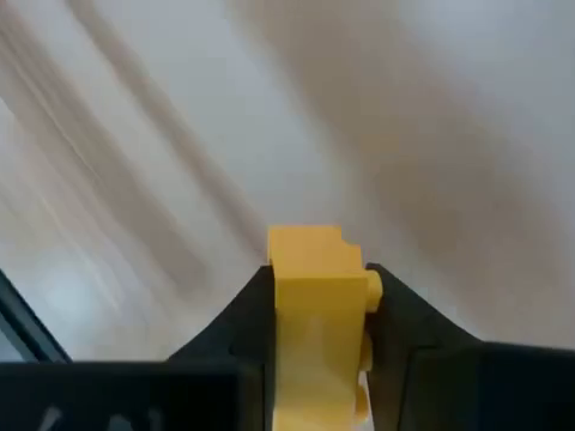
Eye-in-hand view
Operator: distance camera the point at (369,23)
No need to be exact.
Robot: About 4 inches.
Operator: Given the point at (321,326) and the point at (510,137), return the one farther from the camera.
Robot: The point at (510,137).
Operator: Estimate the distance between the camera and the yellow block @ (315,314). No need to be exact.
Robot: About 3 inches.
